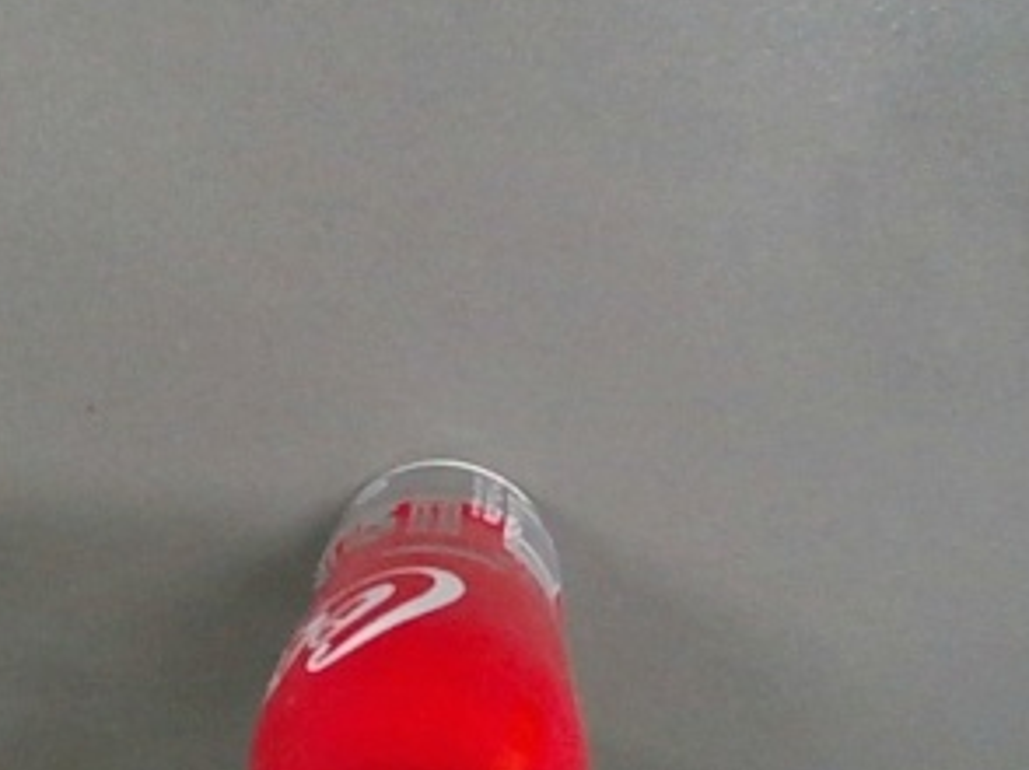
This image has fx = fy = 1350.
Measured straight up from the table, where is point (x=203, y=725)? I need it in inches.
0.0 inches
